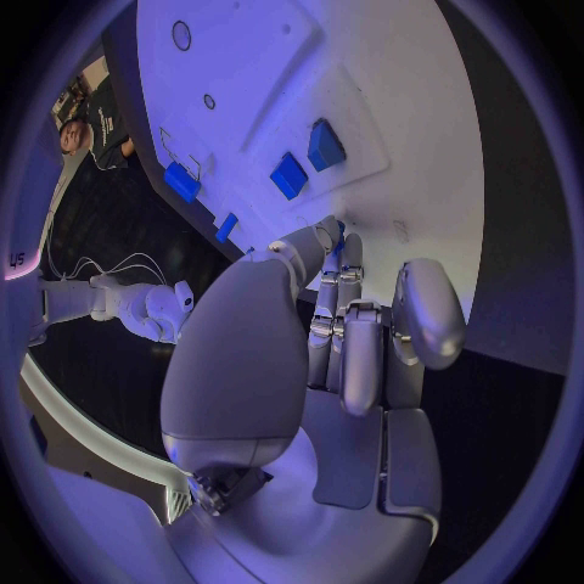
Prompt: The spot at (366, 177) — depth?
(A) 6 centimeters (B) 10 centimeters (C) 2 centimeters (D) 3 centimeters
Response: B

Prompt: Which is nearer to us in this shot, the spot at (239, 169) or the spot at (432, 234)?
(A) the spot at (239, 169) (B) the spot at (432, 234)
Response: B

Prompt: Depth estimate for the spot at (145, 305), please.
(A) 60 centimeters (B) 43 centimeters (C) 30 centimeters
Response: C

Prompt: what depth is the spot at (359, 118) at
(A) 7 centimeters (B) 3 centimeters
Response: A

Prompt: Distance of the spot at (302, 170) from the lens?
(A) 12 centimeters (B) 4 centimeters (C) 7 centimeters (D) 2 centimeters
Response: A

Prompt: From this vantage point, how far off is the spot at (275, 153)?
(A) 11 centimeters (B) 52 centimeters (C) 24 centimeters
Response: A

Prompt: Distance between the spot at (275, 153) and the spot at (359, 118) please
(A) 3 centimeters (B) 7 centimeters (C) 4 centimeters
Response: B

